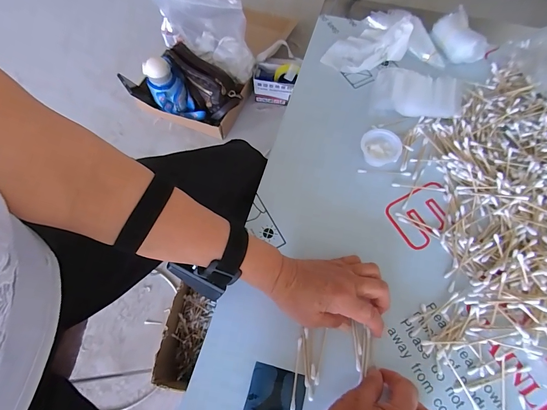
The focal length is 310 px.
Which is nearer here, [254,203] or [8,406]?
[8,406]

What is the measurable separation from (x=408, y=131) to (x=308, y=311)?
0.304m

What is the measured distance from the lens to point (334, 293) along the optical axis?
0.317m

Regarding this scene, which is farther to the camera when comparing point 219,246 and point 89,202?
point 219,246

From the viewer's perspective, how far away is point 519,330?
0.335m

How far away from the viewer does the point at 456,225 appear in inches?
15.57

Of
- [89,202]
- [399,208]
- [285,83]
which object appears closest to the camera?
[89,202]

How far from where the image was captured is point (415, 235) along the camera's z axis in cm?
40.6

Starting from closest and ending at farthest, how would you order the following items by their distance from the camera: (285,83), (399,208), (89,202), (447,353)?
(89,202), (447,353), (399,208), (285,83)

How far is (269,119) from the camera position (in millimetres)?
1065

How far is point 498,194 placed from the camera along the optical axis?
394 millimetres

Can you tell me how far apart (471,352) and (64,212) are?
42.8cm

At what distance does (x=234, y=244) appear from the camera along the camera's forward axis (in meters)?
0.323

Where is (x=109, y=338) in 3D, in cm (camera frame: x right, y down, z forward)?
(-40.9, 33.3, 78.3)

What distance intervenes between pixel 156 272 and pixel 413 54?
2.515 ft

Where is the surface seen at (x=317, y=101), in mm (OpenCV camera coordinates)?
(70, -166, 503)

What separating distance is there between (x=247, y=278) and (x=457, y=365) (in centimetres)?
25.1

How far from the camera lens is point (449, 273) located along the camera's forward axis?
38.2 centimetres

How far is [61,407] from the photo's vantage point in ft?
1.149

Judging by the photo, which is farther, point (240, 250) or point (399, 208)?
point (399, 208)

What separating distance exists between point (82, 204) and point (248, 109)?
888mm

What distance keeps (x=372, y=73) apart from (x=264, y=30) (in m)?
0.867

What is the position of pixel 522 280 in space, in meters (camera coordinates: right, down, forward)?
(0.282, 0.085, 0.356)
